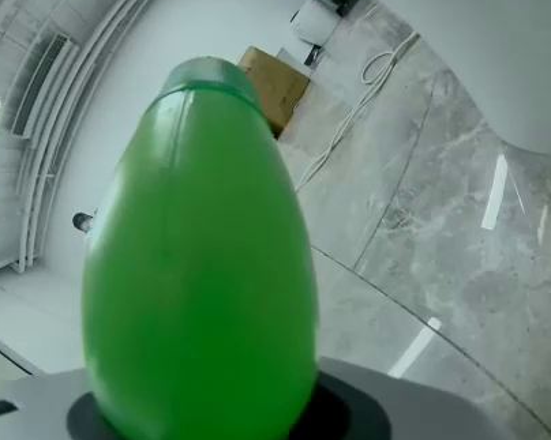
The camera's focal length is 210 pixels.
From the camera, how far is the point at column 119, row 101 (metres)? 2.118m
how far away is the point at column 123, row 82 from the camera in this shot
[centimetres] 209.4cm
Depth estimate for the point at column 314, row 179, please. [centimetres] 65.8cm
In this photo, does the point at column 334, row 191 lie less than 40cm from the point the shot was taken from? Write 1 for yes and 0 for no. 0
